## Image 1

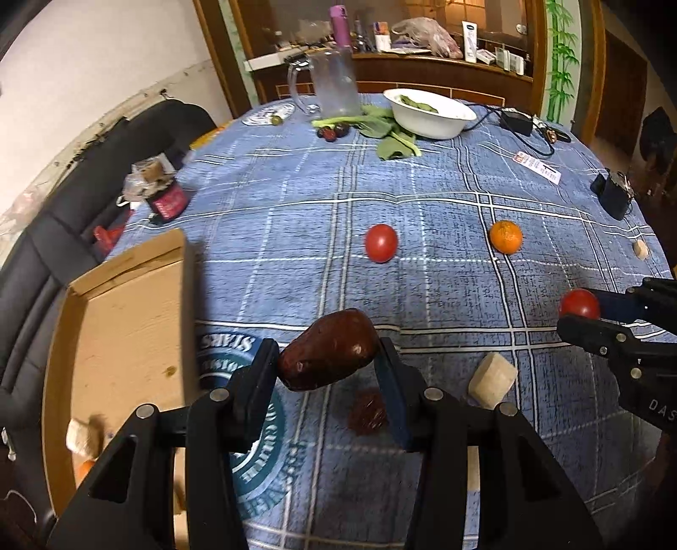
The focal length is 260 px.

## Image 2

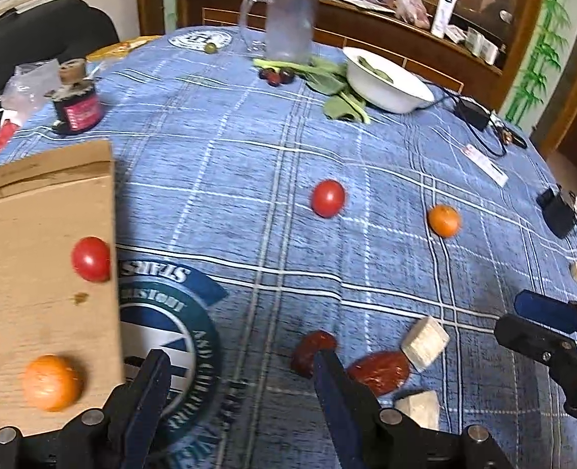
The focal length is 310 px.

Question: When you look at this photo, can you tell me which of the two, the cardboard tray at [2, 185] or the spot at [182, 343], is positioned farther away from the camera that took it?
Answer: the cardboard tray at [2, 185]

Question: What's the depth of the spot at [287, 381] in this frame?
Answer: approx. 6.9 inches

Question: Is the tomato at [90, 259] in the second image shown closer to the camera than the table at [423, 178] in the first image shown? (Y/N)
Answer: Y

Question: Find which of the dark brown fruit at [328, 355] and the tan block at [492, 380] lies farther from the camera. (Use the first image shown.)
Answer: the tan block

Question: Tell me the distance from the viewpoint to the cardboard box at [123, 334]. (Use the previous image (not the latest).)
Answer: approx. 8.2 inches

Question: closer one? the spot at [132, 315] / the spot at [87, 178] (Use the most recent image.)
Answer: the spot at [132, 315]

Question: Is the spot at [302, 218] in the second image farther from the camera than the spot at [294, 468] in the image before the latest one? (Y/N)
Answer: Y

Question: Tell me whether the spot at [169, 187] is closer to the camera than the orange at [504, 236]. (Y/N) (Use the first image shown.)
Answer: N

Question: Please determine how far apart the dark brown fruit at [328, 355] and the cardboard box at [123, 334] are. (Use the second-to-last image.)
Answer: approx. 9.4 inches

